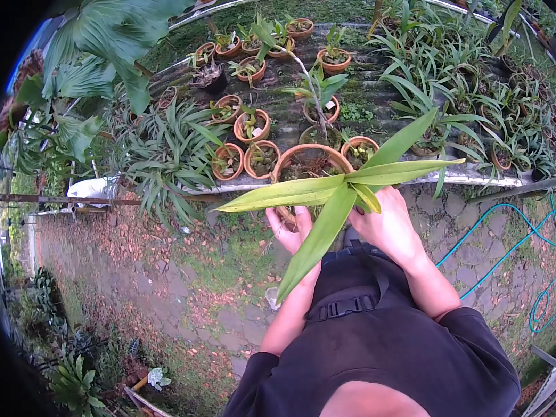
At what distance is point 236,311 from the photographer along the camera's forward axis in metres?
1.453

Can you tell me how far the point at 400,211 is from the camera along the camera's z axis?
0.840 feet

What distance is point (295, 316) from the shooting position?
14.24 inches

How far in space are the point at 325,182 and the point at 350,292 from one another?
0.794ft

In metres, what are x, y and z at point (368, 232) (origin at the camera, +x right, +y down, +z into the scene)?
(0.121, 0.033, 0.270)

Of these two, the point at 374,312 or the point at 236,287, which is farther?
the point at 236,287

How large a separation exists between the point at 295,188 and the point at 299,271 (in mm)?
70

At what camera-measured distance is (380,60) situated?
0.785m

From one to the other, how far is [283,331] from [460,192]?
1.487 meters

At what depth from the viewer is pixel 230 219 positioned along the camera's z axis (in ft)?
5.028

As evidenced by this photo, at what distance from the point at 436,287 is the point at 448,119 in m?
0.575

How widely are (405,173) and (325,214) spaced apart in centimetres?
9.3

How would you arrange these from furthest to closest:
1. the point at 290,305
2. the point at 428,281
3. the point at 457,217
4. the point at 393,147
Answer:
1. the point at 457,217
2. the point at 290,305
3. the point at 428,281
4. the point at 393,147

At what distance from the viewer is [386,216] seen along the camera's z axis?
254mm

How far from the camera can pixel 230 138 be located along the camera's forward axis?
946 millimetres

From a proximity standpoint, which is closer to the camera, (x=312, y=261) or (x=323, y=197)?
(x=312, y=261)

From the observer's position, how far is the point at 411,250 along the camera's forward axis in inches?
9.61

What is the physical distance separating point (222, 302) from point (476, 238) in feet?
6.395

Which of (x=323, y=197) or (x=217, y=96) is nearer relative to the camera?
(x=323, y=197)

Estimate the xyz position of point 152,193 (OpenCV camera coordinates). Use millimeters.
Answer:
(-508, -61, 752)

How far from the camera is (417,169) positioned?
17.5cm

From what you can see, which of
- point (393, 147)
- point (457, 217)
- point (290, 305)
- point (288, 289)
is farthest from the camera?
point (457, 217)

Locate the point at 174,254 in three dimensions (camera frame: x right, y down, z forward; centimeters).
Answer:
(-86.5, 36.2, 159.2)
